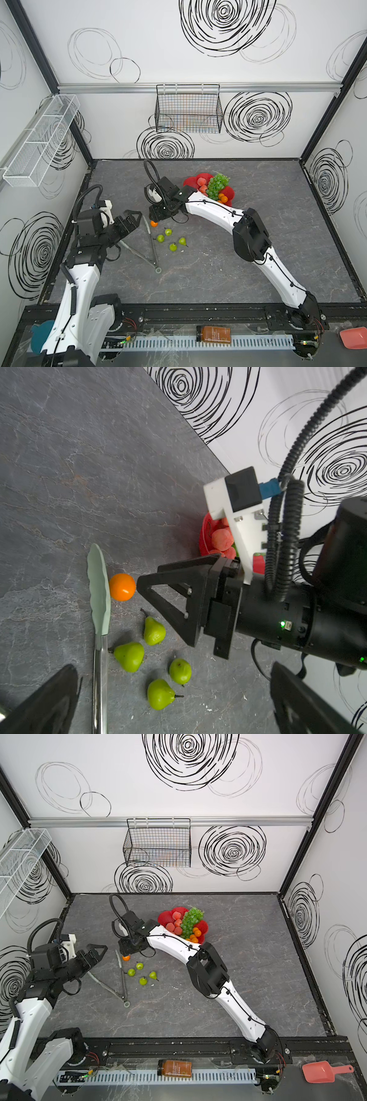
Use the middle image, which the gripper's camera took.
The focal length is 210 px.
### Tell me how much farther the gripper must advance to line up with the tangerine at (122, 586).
14.0 centimeters

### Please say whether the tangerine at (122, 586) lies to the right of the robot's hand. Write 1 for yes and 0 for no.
0

